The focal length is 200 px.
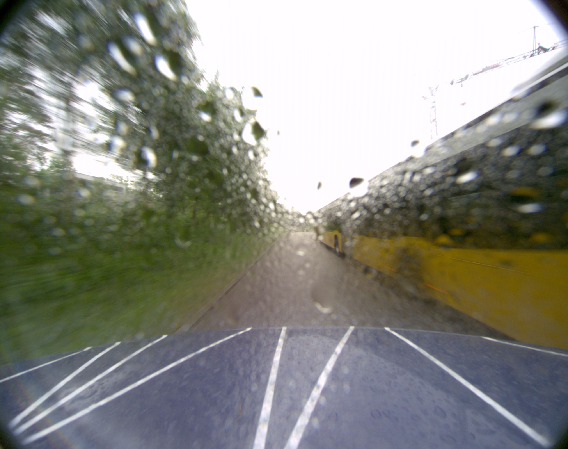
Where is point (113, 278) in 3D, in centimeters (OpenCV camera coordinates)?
(-372, 113, 433)

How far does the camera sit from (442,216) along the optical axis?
5.83 m

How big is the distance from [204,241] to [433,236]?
10.5 meters

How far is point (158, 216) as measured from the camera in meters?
9.66

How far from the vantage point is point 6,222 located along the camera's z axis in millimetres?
4635

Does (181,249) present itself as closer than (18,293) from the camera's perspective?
No

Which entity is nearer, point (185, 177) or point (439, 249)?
point (439, 249)

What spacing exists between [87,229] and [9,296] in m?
4.90

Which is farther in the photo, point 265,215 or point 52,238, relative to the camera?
point 265,215

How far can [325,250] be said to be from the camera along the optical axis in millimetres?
12906

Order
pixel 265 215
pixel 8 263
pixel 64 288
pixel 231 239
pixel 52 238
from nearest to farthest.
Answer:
pixel 64 288, pixel 8 263, pixel 52 238, pixel 231 239, pixel 265 215

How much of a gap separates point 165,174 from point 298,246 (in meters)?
11.4

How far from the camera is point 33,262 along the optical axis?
4.30 meters

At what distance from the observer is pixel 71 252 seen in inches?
199

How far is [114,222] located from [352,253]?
9.53 m

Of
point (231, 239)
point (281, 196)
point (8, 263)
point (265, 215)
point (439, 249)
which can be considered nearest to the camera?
point (439, 249)

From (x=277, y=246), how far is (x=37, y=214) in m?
12.7

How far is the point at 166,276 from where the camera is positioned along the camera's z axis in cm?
560

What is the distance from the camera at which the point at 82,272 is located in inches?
158

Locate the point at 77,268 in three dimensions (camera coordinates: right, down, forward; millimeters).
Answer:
(-4326, 855, 4147)

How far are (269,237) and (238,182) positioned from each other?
14.0 m

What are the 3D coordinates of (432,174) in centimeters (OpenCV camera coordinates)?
(233, -82, 315)

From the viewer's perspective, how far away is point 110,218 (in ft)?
27.1
